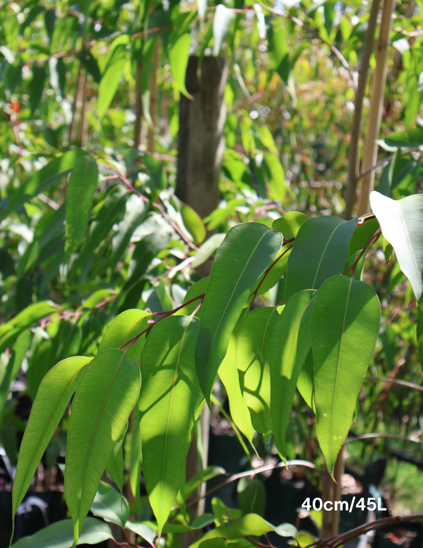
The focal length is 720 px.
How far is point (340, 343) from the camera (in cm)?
45.4
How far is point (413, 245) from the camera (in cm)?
46.4
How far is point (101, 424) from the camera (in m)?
0.48
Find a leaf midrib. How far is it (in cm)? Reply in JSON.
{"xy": [337, 366], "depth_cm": 45.4}
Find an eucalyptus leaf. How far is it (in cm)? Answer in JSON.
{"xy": [340, 356], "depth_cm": 45.4}
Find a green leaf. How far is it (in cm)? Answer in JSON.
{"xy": [167, 409], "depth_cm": 51.0}
